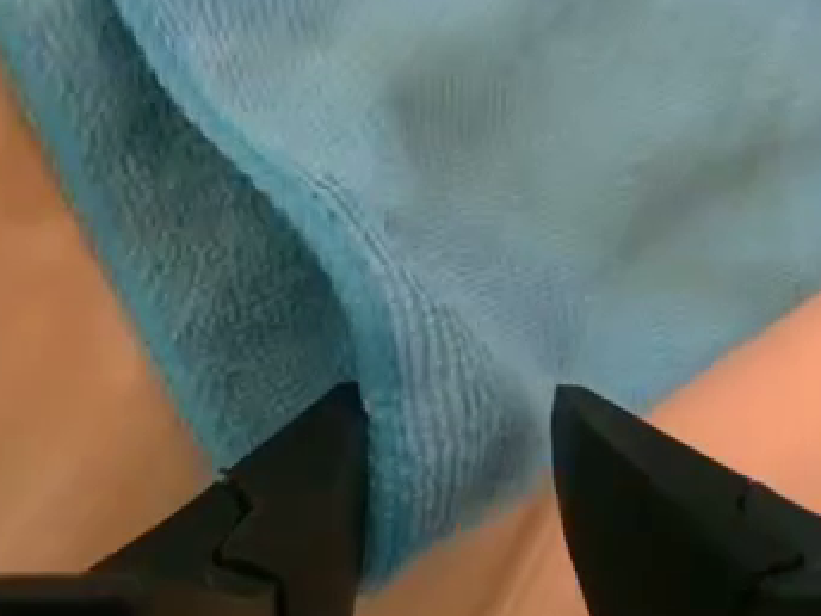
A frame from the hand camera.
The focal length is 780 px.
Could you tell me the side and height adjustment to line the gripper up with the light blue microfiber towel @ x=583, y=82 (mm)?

right: 25, then up: 41

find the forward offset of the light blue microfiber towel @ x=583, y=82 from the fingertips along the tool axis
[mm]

48

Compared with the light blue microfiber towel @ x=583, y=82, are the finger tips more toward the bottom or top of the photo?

bottom

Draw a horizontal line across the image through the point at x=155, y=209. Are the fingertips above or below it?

below

